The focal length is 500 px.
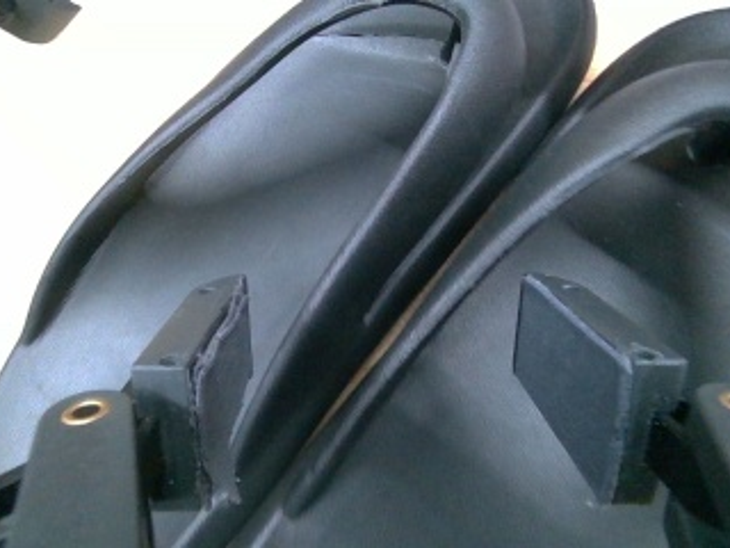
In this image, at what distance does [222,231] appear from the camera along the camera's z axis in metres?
0.186

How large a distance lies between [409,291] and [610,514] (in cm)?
7.6

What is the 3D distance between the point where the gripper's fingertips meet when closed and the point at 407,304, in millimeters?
33

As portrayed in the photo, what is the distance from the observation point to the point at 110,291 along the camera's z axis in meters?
0.184

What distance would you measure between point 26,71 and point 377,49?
0.573ft

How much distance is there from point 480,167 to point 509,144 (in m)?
0.014

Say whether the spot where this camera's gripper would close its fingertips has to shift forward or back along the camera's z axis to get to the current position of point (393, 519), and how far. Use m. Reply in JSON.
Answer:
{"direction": "forward", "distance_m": 0.037}

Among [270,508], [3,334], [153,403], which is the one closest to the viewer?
[153,403]

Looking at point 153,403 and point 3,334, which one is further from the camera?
point 3,334

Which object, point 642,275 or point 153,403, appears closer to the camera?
point 153,403

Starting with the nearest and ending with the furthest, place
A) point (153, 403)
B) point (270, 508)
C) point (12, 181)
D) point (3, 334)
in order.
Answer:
point (153, 403) → point (270, 508) → point (3, 334) → point (12, 181)

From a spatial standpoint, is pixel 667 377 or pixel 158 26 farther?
pixel 158 26

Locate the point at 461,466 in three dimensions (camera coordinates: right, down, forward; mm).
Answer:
(28, 57, 147)

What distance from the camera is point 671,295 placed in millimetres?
163

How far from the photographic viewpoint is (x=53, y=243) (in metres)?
0.196

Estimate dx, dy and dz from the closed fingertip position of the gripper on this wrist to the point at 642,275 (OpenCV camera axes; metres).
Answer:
(0.087, -0.006, 0.054)

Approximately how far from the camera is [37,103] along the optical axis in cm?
22.4

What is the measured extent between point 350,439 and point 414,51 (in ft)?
0.468

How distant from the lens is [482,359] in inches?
6.38

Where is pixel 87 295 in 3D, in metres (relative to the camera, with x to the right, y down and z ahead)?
(-0.106, 0.008, 0.184)

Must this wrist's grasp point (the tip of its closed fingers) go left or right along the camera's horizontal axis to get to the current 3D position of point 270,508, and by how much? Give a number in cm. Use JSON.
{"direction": "left", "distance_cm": 3.2}

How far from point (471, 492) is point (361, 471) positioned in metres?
0.033

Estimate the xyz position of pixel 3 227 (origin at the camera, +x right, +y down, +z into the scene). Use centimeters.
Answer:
(-15.3, -2.0, 20.2)

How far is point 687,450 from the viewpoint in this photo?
6.4cm

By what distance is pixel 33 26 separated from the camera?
0.174 metres

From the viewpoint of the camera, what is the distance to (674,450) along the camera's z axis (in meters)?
0.067

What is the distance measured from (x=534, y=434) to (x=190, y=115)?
16.7 centimetres
